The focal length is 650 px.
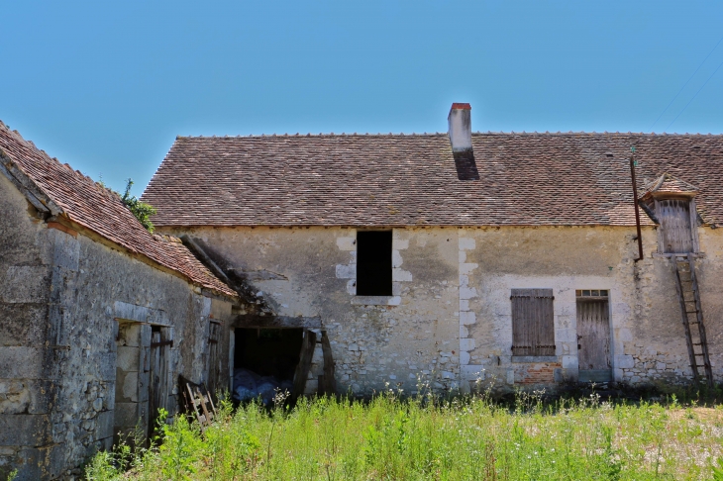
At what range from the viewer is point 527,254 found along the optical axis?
12688 millimetres

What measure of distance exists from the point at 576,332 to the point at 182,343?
24.6 ft

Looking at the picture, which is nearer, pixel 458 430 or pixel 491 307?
pixel 458 430

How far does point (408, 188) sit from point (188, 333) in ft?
19.5

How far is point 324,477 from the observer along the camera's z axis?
5.87 metres

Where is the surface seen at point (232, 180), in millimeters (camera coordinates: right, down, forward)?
(-2804, -1300, 14156)

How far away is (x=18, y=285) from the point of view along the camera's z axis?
6.09m

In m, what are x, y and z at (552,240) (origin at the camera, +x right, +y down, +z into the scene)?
(3.71, -0.01, 12.71)

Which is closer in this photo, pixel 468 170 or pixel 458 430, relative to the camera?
pixel 458 430

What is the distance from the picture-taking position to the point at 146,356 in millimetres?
8070

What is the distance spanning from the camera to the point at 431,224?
41.2 feet

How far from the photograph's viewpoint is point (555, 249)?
12695mm

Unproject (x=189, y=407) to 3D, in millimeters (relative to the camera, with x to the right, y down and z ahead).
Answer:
(-2411, 2342, 9156)

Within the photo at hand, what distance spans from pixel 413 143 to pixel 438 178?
168cm

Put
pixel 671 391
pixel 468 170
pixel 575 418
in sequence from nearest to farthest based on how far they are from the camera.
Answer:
pixel 575 418, pixel 671 391, pixel 468 170

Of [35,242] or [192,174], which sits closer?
[35,242]

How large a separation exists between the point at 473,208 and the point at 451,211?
48cm

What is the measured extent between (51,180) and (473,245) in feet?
25.9

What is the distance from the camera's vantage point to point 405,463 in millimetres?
6270

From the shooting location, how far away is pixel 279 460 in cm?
650

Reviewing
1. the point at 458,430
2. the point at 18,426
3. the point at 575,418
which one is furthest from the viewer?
the point at 575,418

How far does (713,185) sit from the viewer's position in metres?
13.6

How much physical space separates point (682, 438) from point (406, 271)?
592 centimetres
